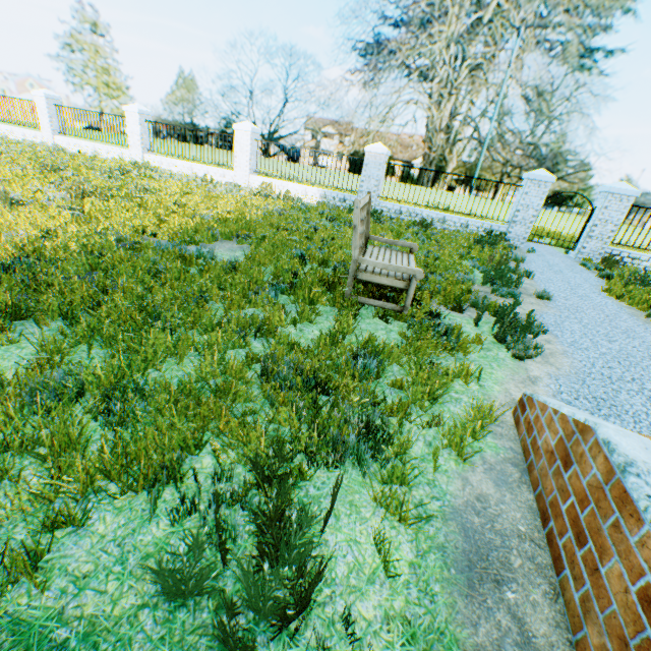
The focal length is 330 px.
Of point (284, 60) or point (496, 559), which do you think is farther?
point (284, 60)

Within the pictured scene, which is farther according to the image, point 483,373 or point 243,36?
point 243,36

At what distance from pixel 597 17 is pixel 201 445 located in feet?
230

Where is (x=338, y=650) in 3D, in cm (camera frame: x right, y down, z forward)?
(5, 137, 137)

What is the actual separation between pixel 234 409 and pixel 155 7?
214 feet

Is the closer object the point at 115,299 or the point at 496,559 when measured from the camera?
the point at 496,559

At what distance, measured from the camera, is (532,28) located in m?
46.6

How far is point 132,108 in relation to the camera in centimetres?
1434

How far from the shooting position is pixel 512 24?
4688 cm

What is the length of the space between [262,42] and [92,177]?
56.0 metres

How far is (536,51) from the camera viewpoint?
48.0 meters

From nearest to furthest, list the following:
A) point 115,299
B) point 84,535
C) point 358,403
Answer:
point 84,535
point 358,403
point 115,299

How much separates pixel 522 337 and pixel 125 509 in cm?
472

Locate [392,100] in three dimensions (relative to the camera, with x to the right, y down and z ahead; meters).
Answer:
(11.26, -38.09, 55.03)

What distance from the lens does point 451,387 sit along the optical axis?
3.24 m

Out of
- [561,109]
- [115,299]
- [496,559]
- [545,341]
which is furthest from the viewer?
[561,109]

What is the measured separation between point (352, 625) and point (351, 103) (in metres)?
67.0

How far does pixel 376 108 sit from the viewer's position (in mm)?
55750

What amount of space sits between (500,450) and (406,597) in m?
1.44

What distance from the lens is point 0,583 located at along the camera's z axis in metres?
1.33

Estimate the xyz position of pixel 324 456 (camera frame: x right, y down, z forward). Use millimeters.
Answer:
(-3, 871, 2168)

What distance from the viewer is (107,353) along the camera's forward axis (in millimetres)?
2795

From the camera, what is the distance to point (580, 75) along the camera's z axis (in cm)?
4769
